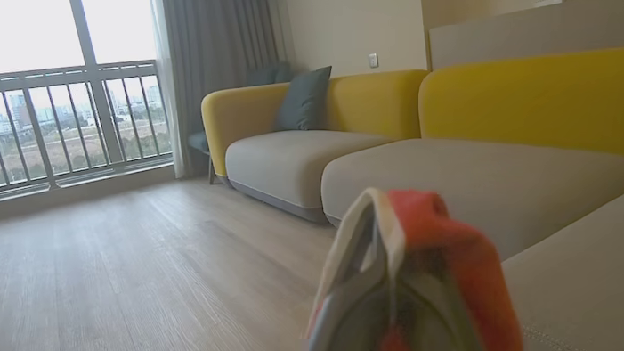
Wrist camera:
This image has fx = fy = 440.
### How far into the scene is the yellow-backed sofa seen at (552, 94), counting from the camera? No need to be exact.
138 cm

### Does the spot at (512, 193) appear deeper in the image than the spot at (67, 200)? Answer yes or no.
no

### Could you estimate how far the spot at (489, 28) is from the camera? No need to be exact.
194 cm

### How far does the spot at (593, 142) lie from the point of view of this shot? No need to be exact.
127 cm

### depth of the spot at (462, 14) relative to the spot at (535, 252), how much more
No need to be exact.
180 cm

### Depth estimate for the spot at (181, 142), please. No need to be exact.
371 cm

